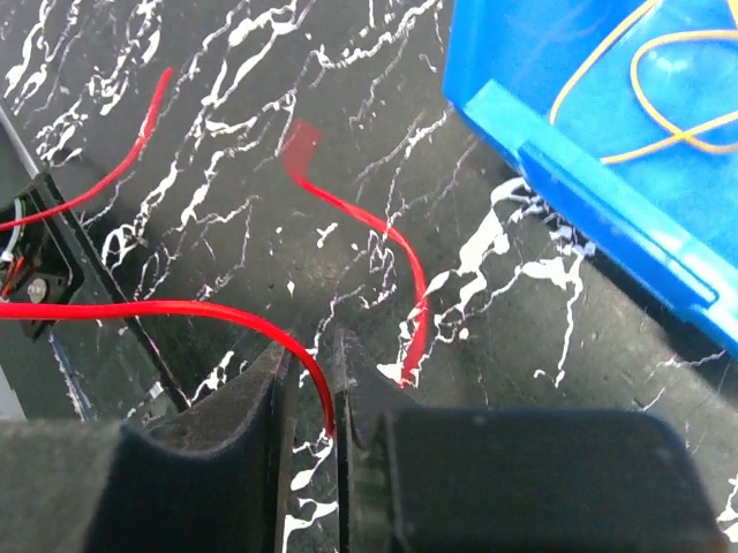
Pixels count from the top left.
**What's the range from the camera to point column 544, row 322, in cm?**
~21.3 centimeters

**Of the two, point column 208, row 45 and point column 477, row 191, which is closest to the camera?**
point column 477, row 191

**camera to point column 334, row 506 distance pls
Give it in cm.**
~23.9 centimeters

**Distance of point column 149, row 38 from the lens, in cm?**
~36.8 centimeters

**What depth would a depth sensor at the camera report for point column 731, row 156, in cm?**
~19.1 centimeters

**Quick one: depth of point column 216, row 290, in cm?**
~29.5 centimeters

